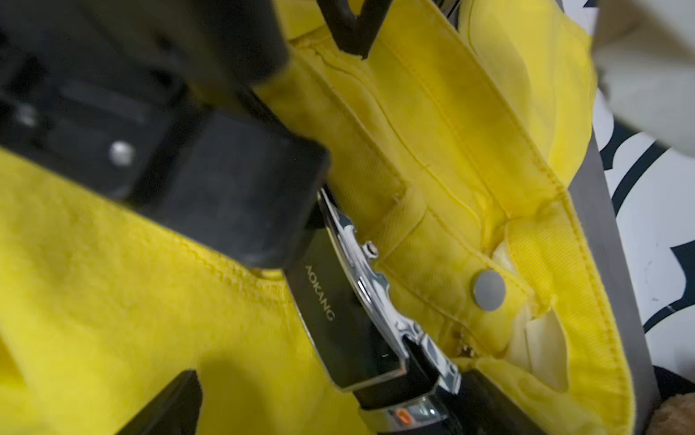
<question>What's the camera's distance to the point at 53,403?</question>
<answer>roughly 8.3 centimetres</answer>
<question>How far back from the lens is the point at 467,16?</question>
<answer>roughly 22.1 centimetres</answer>
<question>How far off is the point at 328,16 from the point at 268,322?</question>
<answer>roughly 11.7 centimetres</answer>
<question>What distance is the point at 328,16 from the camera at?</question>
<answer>roughly 12.5 centimetres</answer>
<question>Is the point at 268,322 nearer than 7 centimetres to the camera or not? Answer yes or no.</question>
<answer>no</answer>
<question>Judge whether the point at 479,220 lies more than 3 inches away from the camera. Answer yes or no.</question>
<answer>yes</answer>
